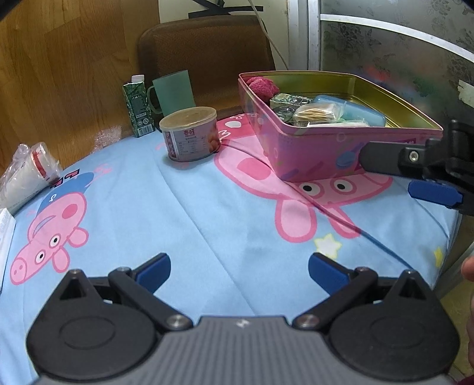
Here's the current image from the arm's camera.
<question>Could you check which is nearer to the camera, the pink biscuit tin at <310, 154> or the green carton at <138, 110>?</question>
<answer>pink biscuit tin</answer>
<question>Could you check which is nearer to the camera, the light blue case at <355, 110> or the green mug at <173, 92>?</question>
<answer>light blue case</answer>
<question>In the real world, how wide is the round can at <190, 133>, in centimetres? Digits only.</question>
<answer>7.7</answer>
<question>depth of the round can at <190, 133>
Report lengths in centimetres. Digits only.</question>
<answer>27.9</answer>
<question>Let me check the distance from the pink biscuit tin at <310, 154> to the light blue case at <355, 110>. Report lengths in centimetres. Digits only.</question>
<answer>20.2</answer>
